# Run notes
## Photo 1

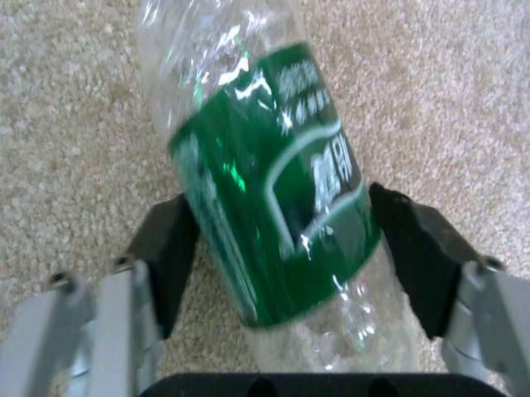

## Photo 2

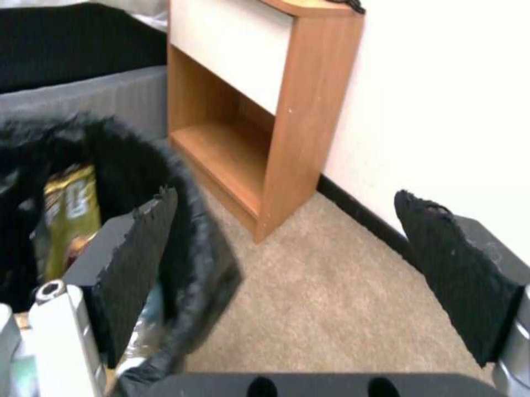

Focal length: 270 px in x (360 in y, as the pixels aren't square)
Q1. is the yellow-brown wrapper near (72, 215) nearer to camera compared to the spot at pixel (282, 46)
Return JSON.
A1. {"value": true}

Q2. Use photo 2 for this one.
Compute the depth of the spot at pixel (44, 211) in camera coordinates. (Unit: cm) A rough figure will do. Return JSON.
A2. {"value_cm": 27}

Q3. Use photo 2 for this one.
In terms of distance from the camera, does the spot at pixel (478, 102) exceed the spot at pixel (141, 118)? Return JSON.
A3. {"value": false}

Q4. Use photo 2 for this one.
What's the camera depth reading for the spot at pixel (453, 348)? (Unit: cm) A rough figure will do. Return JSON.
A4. {"value_cm": 63}

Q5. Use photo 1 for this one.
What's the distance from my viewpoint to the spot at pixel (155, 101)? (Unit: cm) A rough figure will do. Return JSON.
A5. {"value_cm": 12}

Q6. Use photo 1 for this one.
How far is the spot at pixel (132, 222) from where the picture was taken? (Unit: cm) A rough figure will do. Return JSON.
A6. {"value_cm": 12}

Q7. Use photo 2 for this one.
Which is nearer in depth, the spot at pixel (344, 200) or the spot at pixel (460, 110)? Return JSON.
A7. {"value": "spot at pixel (460, 110)"}

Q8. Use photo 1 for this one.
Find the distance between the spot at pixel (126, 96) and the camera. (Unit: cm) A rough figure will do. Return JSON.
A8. {"value_cm": 12}

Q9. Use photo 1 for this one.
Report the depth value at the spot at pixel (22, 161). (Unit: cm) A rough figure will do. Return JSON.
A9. {"value_cm": 11}

